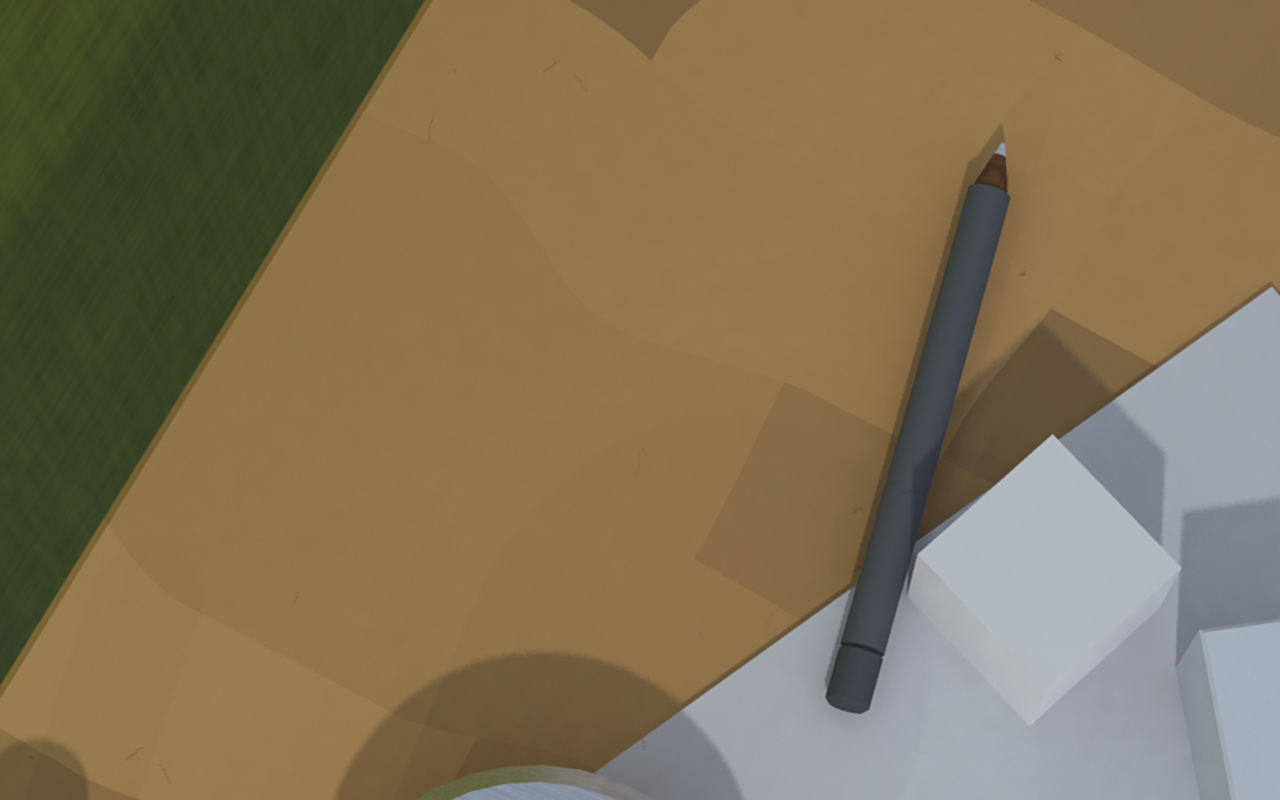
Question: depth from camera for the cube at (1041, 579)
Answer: roughly 691 millimeters

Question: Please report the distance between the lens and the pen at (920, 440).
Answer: roughly 727 millimeters

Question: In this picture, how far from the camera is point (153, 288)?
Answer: roughly 1266 millimeters

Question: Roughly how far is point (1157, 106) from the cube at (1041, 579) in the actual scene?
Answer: roughly 121 millimeters

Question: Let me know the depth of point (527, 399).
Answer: roughly 742 millimeters

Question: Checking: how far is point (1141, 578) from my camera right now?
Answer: roughly 691 millimeters

